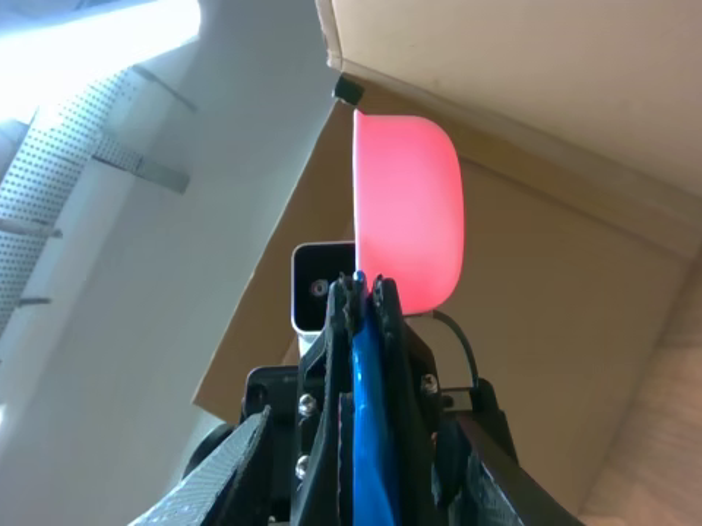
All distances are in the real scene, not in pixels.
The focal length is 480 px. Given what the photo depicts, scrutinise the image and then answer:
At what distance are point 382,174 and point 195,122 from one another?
2.352 metres

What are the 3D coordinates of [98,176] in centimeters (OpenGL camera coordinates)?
(-105.1, 36.3, -199.3)

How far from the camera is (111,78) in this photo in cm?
182.6

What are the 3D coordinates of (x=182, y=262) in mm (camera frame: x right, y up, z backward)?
(-781, 3, -2215)

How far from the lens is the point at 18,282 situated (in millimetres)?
1827

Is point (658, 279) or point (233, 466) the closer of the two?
point (233, 466)

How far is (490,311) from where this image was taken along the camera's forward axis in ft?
2.789

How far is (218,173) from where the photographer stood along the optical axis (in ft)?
7.342

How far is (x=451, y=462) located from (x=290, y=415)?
9.2 cm

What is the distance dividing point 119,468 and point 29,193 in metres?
1.266

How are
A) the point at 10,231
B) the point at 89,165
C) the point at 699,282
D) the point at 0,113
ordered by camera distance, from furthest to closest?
the point at 89,165
the point at 10,231
the point at 0,113
the point at 699,282

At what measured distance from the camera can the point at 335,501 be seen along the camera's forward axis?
0.079 metres

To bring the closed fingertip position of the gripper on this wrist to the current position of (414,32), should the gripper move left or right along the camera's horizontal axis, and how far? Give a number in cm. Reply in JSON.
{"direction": "right", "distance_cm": 10.0}

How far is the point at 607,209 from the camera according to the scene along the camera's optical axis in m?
0.834

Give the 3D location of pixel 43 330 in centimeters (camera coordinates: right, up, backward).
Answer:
(-135.2, -29.9, -210.3)

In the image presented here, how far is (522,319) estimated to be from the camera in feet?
2.754

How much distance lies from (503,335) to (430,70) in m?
0.487

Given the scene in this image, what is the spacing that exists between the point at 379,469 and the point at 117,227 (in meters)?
2.456

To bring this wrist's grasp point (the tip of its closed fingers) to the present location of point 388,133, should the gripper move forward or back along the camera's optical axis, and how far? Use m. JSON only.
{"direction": "forward", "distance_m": 0.047}

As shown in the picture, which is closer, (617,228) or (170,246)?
(617,228)

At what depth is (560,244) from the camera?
0.843 m

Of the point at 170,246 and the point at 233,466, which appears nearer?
the point at 233,466

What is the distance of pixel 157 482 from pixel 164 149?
60.29 inches

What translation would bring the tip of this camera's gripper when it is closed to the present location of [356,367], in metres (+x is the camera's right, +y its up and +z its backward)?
(-0.001, 0.013, -0.004)

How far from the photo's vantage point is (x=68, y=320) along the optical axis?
2237 millimetres

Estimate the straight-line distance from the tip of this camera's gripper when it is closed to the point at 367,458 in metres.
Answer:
0.015

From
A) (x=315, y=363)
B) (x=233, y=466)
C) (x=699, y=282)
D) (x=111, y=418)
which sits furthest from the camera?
(x=111, y=418)
